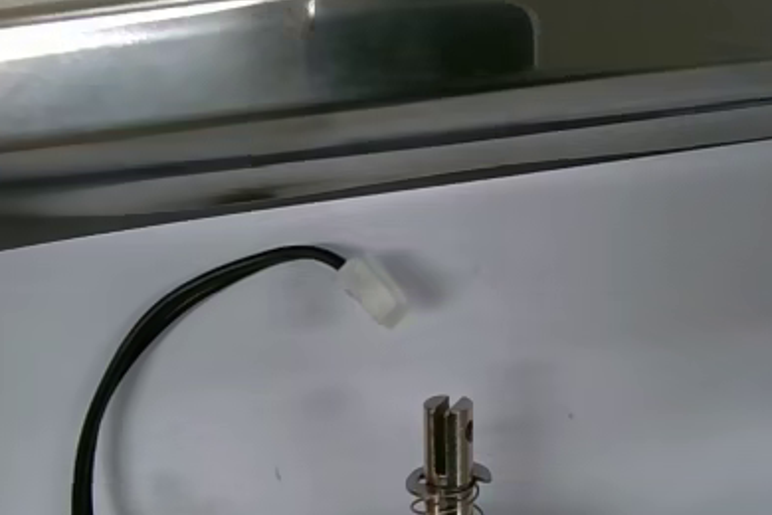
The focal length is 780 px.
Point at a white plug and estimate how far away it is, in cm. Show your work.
Position in the image: (365, 282)
Edge pixels: (348, 262), (401, 315)
Span in pixels = √((401 - 348)² + (315 - 262)²) = 75 px
Actual span ≈ 1.0 cm
Distance from the camera = focal length · actual span / span in pixels = 780 · 1.0 / 75 = 10.4 cm
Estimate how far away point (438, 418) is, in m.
0.091
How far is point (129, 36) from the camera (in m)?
0.069
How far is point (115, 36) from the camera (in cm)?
6.9
